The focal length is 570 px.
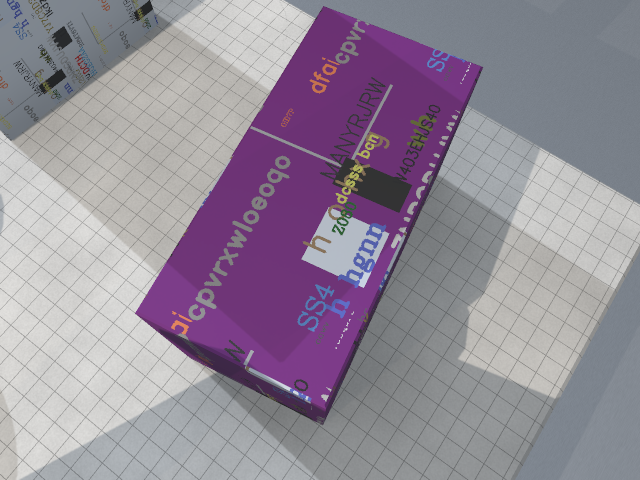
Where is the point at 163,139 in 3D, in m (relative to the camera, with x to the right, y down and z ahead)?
(-0.074, -0.047, 0.268)

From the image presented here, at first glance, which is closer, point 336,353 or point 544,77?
point 336,353

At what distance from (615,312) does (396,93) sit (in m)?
1.17

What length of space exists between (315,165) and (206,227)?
1.51 inches

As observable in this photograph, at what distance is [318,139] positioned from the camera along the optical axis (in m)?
0.18

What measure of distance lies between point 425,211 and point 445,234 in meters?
0.01

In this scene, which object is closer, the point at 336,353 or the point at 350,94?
the point at 336,353

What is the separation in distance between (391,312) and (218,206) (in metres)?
0.10

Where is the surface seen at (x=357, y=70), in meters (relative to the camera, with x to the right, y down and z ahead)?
(0.012, -0.056, 0.189)

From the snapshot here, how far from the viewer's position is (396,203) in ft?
0.56

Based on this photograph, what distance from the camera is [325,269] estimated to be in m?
0.16

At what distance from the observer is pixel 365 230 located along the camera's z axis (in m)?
0.17

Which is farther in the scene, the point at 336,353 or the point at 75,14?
the point at 75,14

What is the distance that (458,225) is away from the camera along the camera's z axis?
253 mm

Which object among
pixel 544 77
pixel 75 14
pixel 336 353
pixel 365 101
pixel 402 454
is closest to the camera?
pixel 336 353

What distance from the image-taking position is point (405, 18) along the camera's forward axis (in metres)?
1.45

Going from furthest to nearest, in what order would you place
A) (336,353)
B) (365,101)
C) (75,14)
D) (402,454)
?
(75,14) → (402,454) → (365,101) → (336,353)

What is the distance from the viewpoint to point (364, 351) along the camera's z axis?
9.17 inches

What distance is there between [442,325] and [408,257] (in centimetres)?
3.2

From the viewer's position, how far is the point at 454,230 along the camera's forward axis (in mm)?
252

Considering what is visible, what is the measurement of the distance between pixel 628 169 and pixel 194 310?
136.6cm

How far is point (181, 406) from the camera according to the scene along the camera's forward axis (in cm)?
22.5

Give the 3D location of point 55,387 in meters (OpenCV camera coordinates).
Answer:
(-0.105, 0.059, 0.227)
